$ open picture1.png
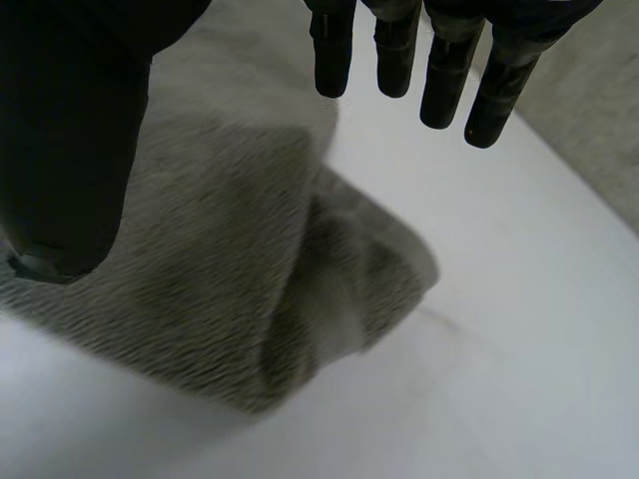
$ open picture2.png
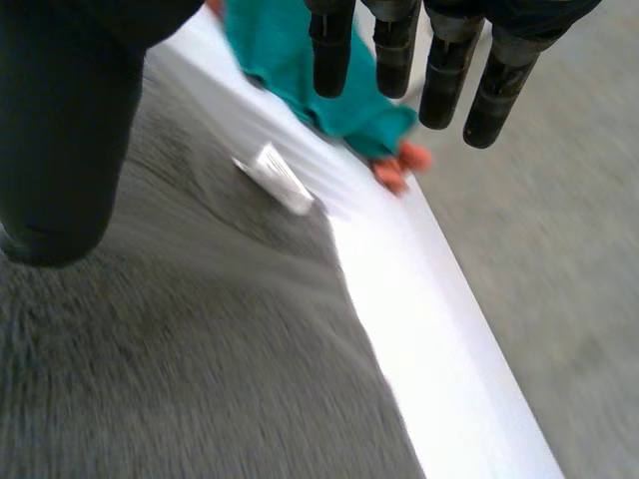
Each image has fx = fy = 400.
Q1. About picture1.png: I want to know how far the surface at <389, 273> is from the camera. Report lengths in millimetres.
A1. 265 millimeters

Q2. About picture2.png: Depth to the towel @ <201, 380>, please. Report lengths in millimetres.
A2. 170 millimeters

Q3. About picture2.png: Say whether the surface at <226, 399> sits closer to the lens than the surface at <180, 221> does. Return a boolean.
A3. true

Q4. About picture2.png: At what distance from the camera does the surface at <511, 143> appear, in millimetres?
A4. 684 millimeters

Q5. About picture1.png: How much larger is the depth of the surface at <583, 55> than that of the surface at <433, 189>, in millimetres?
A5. 220 millimeters

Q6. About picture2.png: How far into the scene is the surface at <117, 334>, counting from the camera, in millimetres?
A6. 153 millimeters

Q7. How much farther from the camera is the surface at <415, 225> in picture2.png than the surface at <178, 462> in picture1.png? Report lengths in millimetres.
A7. 422 millimeters

